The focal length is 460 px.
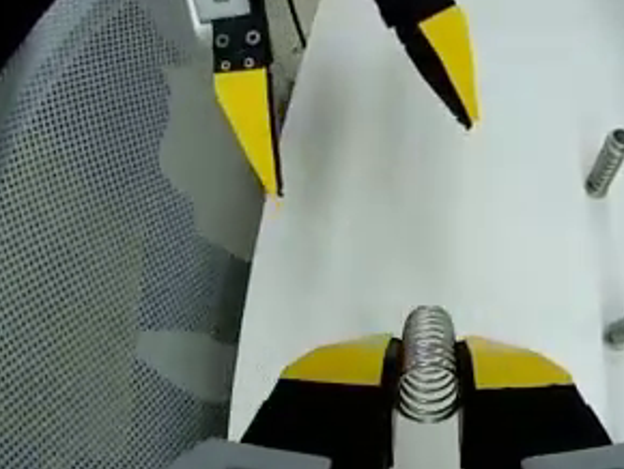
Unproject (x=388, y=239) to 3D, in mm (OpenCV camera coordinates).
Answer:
(46, 4, 277)

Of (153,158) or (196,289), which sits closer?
(153,158)

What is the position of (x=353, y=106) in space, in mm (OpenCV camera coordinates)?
(30, -94, 326)

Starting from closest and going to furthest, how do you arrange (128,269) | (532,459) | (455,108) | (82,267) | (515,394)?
(532,459) < (515,394) < (455,108) < (82,267) < (128,269)

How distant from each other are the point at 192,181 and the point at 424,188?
0.511 feet

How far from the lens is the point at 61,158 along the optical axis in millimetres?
234

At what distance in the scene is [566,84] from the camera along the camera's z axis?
0.284 metres

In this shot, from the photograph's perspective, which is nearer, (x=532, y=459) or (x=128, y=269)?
(x=532, y=459)

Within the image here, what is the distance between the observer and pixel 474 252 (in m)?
0.259

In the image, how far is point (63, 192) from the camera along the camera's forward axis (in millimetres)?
237

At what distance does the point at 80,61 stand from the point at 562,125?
0.318 m

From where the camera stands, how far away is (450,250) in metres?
0.263

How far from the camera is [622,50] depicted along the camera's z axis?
282mm

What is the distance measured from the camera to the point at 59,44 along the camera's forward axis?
8.67 inches

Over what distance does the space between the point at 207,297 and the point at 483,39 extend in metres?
0.289

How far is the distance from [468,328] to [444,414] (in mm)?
154

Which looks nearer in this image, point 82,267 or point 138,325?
point 82,267

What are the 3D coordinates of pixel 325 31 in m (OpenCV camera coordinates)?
(0.008, -0.175, 0.369)

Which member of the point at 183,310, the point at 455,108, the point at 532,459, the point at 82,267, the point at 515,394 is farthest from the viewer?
the point at 183,310

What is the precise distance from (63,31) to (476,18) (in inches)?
12.49

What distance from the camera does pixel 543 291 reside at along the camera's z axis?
23.7 centimetres

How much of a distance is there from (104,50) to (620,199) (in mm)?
338

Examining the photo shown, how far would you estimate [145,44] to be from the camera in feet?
0.866
